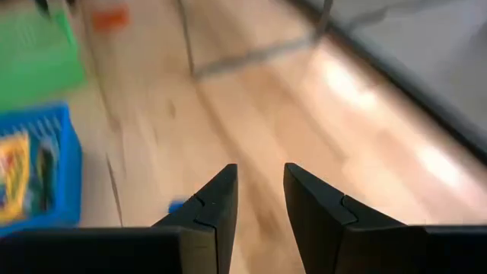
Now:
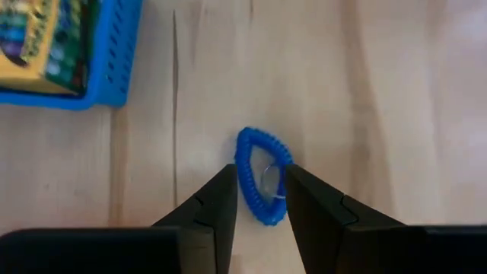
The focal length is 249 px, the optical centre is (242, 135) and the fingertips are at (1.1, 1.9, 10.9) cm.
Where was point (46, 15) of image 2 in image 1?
[21, 172]
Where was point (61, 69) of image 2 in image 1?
[31, 204]
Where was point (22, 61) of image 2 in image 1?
[4, 204]
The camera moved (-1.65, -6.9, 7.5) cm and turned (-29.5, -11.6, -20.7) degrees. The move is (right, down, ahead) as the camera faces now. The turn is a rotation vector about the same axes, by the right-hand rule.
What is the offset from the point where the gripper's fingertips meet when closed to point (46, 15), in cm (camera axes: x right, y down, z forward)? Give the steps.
Match in image 1: (21, 172)
Lens distortion: small
Corrected for the turn = (21, 172) rotated by (29.5, 11.6, 20.7) degrees = (100, -28)
Shift in x = 100 − 46 = 54 px
Pixels from centre = 100 − 242 = -142 px
Depth = (focal length × move right − pixels from centre × move ahead) / shift = (249 × (-1.65) − (-142) × 7.5) / 54 = (-410.85 − (-1065)) / 54 = 654.15 / 54 = 12.1 cm
Right of the camera = (x − centre x) × depth / focal length = (46 − 242) × 12.1 / 249 = -9.5 cm
Down from the camera = (y − centre y) × depth / focal length = (15 − 135) × 12.1 / 249 = -5.8 cm
From the fingertips = (right, down, depth) − fingertips = (-9.5, -5.8, 12.1) − (1.1, 1.9, 10.9) = (-10.6, -7.7, 1.2) cm
Would the fingertips close on that exact spot? no
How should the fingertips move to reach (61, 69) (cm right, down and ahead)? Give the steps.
Match in image 1: (31, 204)
Lens distortion: small
Corrected for the turn = (31, 204) rotated by (29.5, 11.6, 20.7) degrees = (108, 9)
Shift in y = 9 − 69 = -60 px
Pixels from centre = 9 − 135 = -126 px
Depth = (focal length × move down − pixels from centre × move ahead) / shift = (249 × (-6.9) − (-126) × 7.5) / (-60) = (-1718.1 − (-945)) / (-60) = -773.1 / (-60) = 12.9 cm
Right of the camera = (x − centre x) × depth / focal length = (61 − 242) × 12.9 / 249 = -9.4 cm
Down from the camera = (y − centre y) × depth / focal length = (69 − 135) × 12.9 / 249 = -3.4 cm
From the fingertips = (right, down, depth) − fingertips = (-9.4, -3.4, 12.9) − (1.1, 1.9, 10.9) = (-10.5, -5.3, 2.0) cm
Would the fingertips close on that exact spot? no
